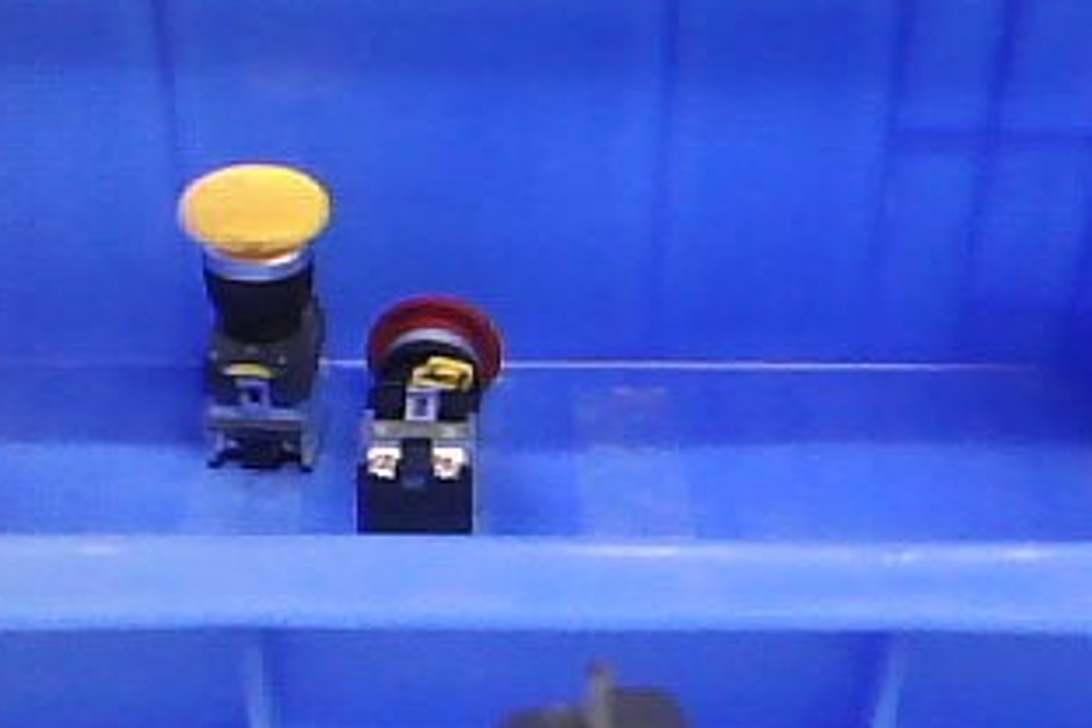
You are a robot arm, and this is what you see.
1. the yellow button, width
approximately 3.6 cm
2. How far does the camera sit from the yellow button?
approximately 42.4 cm
